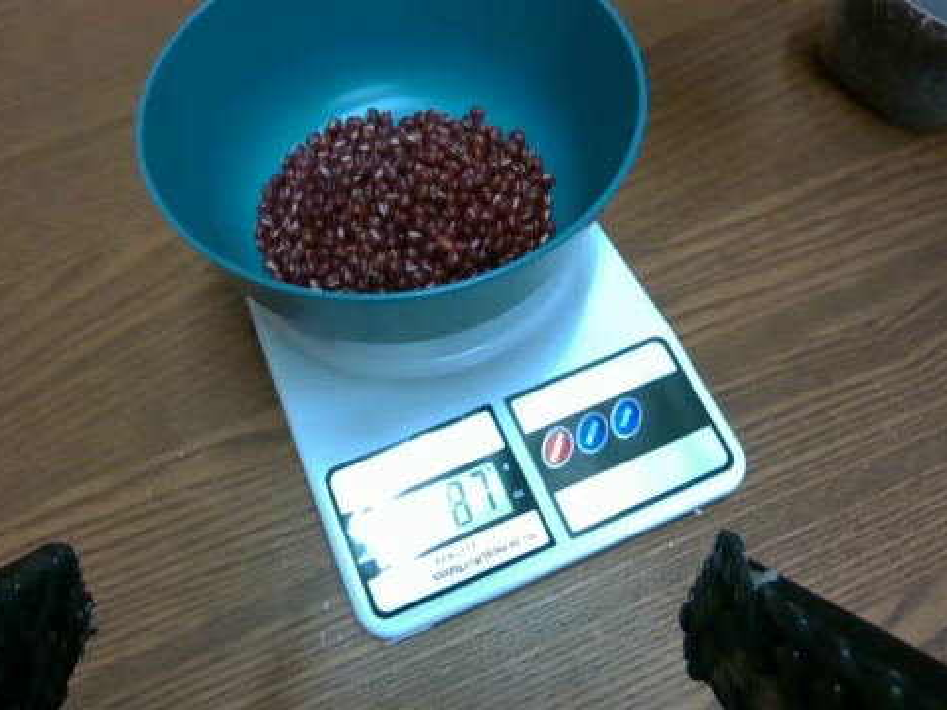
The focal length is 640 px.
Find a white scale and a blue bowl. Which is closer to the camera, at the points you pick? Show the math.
White scale: at (509, 442), depth ≈ 23.7 cm
Blue bowl: at (273, 66), depth ≈ 26.4 cm
Comparison: 23.7 < 26.4
Answer: white scale
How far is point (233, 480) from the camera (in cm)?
25.8
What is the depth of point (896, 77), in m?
0.290
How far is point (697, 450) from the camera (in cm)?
23.3
